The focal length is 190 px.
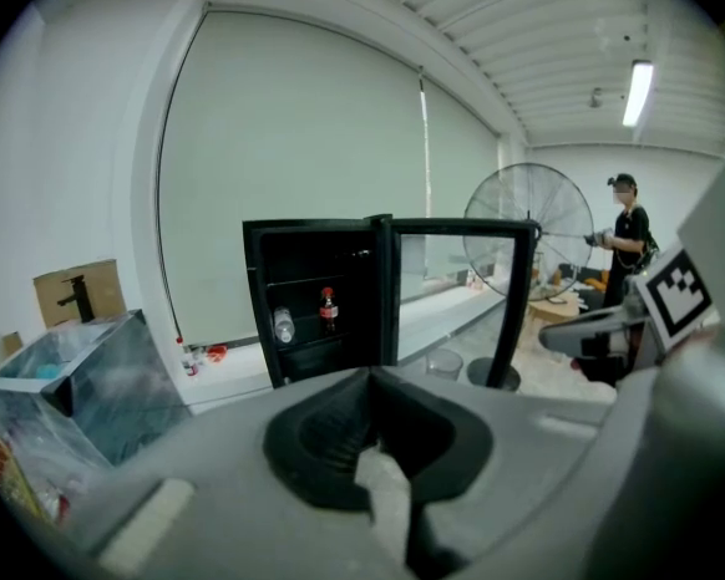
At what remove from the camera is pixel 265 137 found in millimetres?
724

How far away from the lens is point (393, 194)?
3.936 ft

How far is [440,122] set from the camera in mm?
1262

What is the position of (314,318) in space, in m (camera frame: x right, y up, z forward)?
(-0.206, -0.122, 0.793)

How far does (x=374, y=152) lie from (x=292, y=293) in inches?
40.33

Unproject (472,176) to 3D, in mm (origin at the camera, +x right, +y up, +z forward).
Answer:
(1215, 1237, 1664)

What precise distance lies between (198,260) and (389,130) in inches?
56.39

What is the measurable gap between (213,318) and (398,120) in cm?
176.5

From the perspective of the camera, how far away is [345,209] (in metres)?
1.060

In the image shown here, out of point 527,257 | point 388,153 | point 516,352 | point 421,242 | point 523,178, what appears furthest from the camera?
point 516,352

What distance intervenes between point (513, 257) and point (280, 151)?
1.105m

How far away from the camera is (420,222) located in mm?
451

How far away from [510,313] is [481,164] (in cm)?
227.4

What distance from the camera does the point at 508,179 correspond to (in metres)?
0.779

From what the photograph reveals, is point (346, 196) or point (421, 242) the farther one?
point (346, 196)

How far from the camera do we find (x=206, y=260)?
76.7 centimetres

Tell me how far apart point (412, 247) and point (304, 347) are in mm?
472

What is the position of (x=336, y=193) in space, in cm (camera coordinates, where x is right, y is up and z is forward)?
(-15.1, 56.2, 100.4)

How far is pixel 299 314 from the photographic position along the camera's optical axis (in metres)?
0.789

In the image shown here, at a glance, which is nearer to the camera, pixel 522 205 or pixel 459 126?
pixel 522 205

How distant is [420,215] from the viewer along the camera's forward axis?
138.2cm

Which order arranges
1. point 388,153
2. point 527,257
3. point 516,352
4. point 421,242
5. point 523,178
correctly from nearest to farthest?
point 527,257 → point 421,242 → point 523,178 → point 388,153 → point 516,352

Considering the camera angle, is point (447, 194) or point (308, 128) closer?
point (308, 128)
